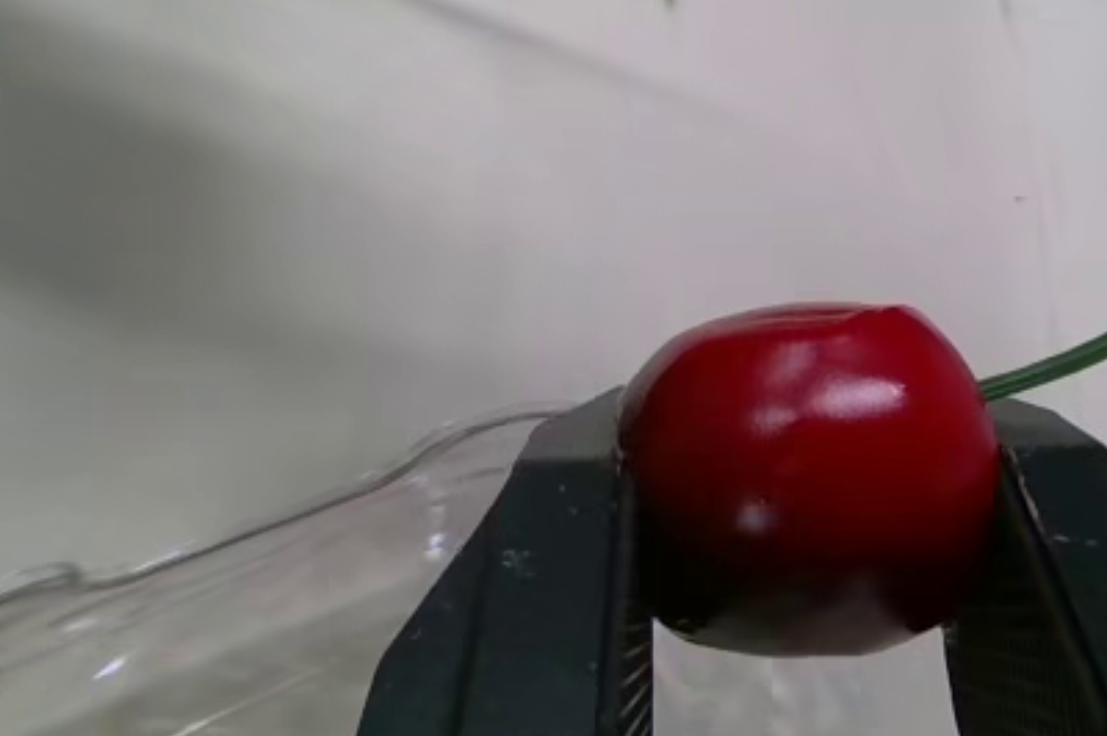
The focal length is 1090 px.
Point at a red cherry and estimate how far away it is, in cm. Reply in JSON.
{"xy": [809, 446], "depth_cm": 7.4}
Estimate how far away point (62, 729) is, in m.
0.199
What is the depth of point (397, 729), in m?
0.061
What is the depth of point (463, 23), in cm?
30.9
